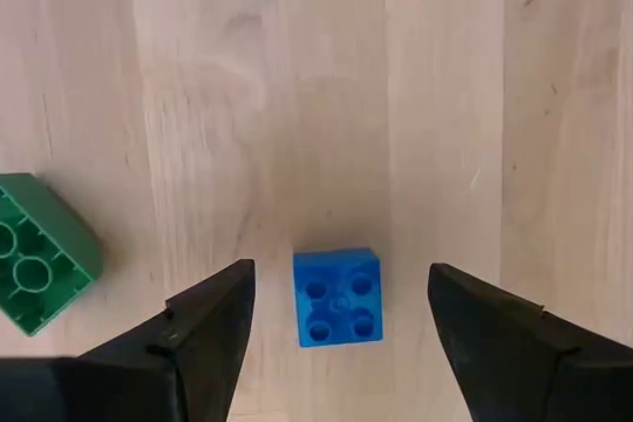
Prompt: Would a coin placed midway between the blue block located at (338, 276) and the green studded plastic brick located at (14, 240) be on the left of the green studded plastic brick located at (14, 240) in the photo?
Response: no

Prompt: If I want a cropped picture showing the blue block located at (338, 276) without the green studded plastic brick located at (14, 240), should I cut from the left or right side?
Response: left

